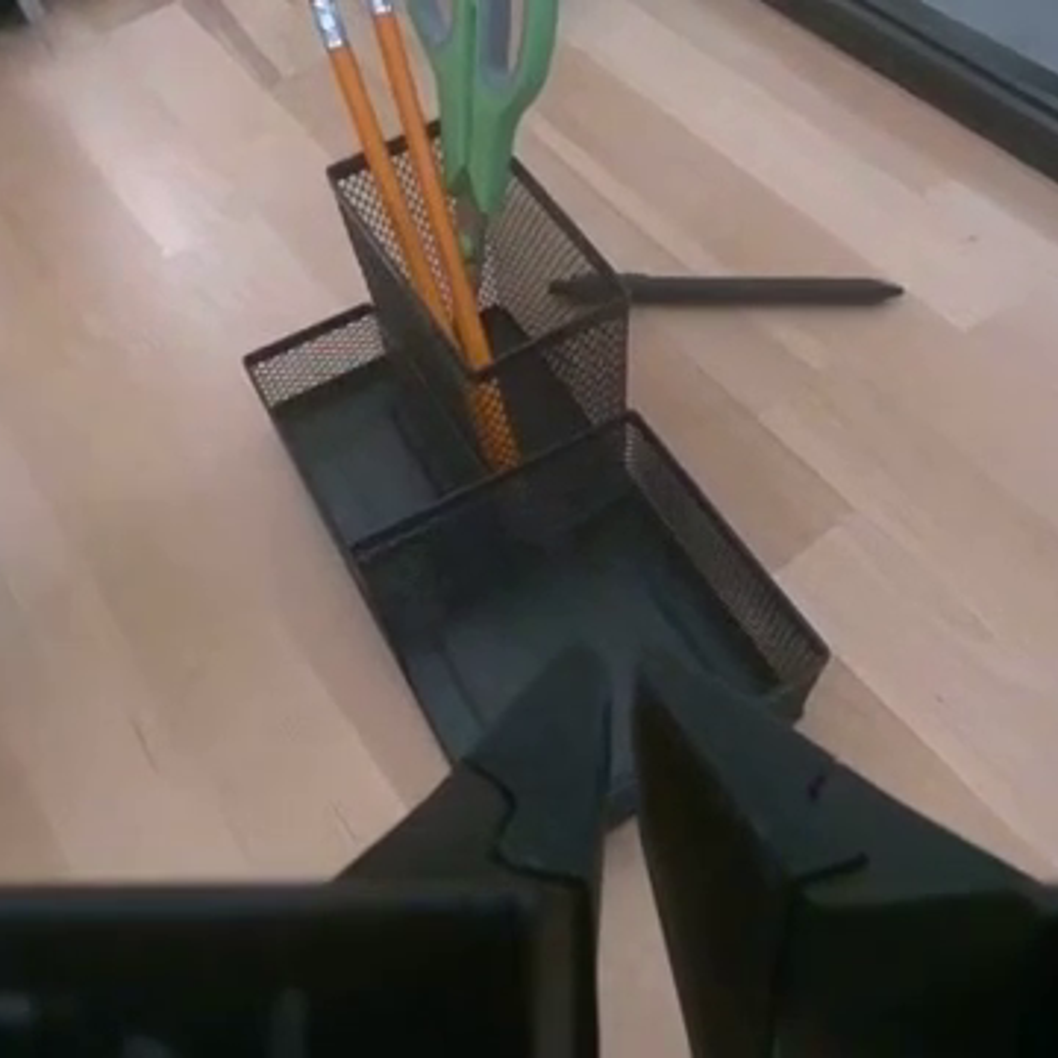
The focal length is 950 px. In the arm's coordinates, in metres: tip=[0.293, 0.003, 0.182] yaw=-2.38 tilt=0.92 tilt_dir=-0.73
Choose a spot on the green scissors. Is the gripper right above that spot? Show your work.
Green scissors: at (492, 83)
Going straight down, the gripper lands at: (649, 945)
Gap right in the picture ≈ -0.035 m
Gap up in the picture ≈ 0.238 m
Picture right, in the arm's axes = (cos(yaw), sin(yaw)) = (cos(-2.38), sin(-2.38)) = (-0.724, -0.690)
Picture up, in the arm's axes = (-sin(yaw), cos(yaw)) = (0.690, -0.724)
Move = gap right × picture right + gap up × picture up = -0.035 × (-0.724, -0.690) + 0.238 × (0.690, -0.724) = (0.190, -0.148) m
New position = tip + move = (0.293, 0.003) + (0.190, -0.148) = (0.483, -0.145) m
Length of the move = √(0.190² + (-0.148)²) = 0.241 m
Lined up (within 0.02 m)? 0.241 ≥ 0.02, so no
